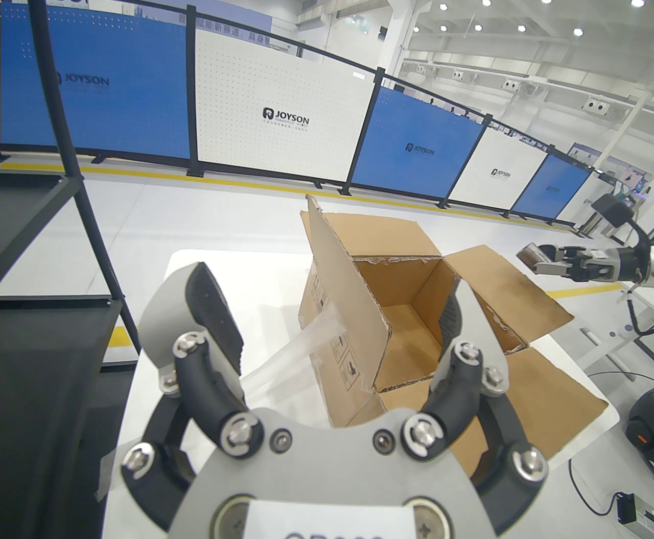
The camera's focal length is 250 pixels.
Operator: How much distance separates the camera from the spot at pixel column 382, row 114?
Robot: 7.5 ft
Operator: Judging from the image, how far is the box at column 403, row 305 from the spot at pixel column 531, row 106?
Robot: 17.4 ft
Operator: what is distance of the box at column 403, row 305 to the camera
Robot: 2.0 ft
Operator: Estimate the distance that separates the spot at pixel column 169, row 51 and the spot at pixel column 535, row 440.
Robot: 8.3 ft
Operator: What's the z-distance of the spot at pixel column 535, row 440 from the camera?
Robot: 0.8 ft
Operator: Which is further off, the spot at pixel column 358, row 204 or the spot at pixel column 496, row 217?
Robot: the spot at pixel column 496, row 217
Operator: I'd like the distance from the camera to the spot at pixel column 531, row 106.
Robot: 12.4 ft
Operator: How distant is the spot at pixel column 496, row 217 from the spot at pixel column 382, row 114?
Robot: 7.6 ft
